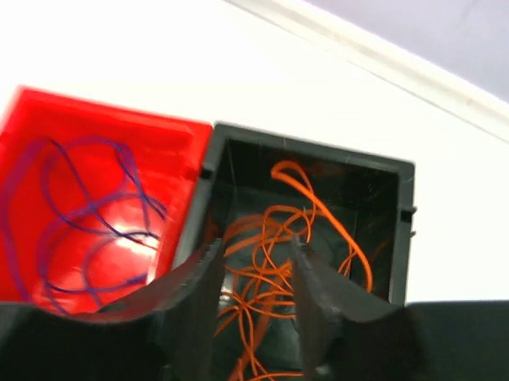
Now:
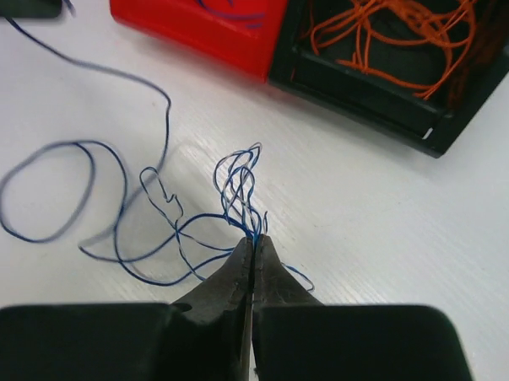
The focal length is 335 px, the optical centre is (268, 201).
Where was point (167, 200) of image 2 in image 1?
out of view
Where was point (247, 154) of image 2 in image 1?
out of view
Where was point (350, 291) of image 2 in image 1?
out of view
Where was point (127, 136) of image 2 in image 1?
out of view
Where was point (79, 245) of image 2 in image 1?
out of view
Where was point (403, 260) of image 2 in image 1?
out of view
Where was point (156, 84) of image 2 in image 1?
out of view
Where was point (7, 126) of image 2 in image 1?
out of view
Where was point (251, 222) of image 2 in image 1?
out of view
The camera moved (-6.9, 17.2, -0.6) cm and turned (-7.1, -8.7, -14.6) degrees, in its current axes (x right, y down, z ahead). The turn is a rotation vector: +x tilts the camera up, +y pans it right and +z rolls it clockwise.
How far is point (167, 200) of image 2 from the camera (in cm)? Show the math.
Match in image 1: out of view, so can't triangulate
Depth by eye ~ 23.3 cm
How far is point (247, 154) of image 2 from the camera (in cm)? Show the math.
Match in image 1: out of view, so can't triangulate
Depth by eye ~ 23.7 cm
